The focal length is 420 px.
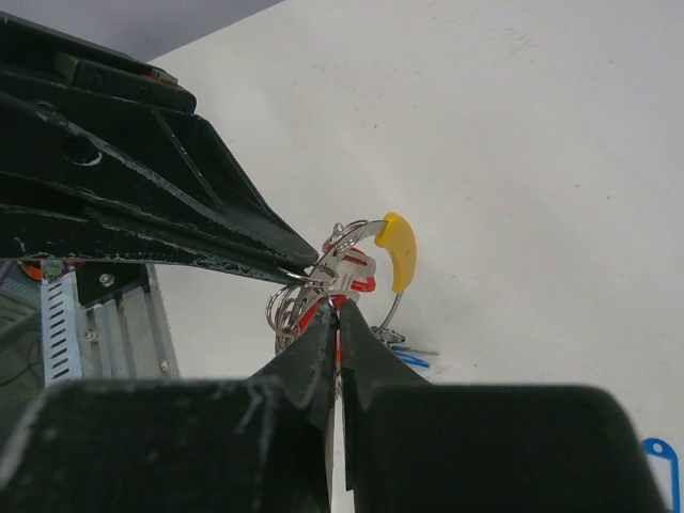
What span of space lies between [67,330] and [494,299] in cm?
40.6

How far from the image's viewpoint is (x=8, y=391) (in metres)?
0.669

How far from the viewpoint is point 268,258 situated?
0.479ft

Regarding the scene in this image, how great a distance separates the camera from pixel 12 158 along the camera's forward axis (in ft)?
0.351

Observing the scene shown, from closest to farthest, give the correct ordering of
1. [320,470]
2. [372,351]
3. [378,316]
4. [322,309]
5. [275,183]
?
[320,470], [372,351], [322,309], [378,316], [275,183]

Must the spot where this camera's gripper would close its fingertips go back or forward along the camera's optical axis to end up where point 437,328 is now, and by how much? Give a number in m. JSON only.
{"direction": "forward", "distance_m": 0.194}

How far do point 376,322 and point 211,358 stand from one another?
150 millimetres

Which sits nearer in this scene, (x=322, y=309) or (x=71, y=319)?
(x=322, y=309)

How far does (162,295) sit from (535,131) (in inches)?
15.89

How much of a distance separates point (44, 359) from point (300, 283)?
1.254 feet

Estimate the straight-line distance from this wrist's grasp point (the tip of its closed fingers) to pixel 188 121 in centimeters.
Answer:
9.7

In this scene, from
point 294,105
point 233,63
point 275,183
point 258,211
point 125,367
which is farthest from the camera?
point 233,63

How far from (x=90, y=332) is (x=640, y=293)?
0.489 metres

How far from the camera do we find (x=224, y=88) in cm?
52.9

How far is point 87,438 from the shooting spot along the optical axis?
0.031m

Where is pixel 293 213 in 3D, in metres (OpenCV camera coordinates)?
(-0.051, -0.047, 0.422)

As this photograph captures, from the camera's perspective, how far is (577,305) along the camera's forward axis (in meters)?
0.331

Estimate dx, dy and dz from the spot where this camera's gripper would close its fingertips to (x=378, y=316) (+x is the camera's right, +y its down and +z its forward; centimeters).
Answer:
(3.2, 3.1, 20.7)

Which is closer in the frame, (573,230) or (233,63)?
(573,230)

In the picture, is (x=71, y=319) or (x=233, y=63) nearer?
(x=71, y=319)

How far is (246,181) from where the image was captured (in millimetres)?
166

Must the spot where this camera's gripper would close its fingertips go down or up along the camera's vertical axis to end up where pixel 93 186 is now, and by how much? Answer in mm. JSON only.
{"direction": "up", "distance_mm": 39}

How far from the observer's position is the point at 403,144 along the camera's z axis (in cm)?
43.6

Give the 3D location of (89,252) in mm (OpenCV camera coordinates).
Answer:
(-79, -2, 129)

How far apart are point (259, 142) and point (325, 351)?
419 mm

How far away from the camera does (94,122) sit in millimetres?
135

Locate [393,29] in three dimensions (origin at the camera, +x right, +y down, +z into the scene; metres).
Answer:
(0.063, -0.291, 0.522)
